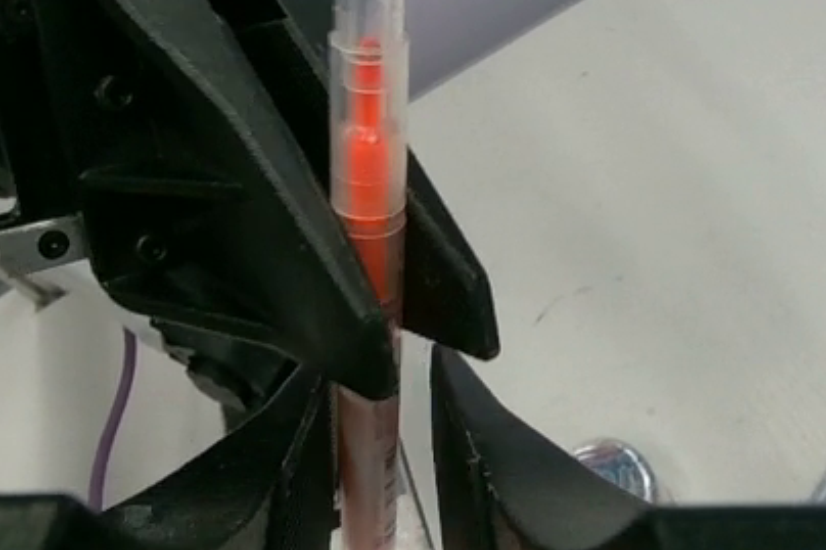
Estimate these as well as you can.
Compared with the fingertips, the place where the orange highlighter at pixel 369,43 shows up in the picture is higher.
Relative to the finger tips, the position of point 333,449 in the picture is lower.
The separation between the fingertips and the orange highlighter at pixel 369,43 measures 6.0 centimeters.
